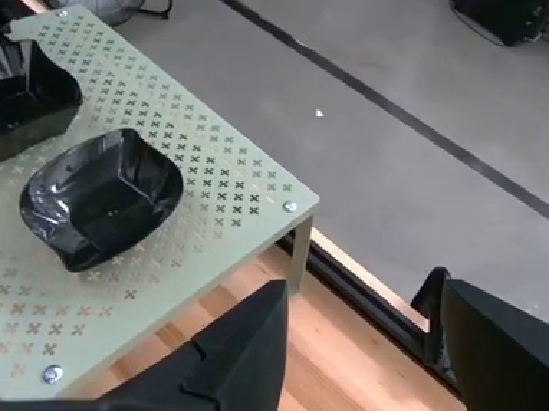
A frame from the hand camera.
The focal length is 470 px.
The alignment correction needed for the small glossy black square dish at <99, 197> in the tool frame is 15.8 cm to the left and 3.7 cm down.
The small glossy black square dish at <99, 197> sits 24.8 cm from the gripper's fingertips.
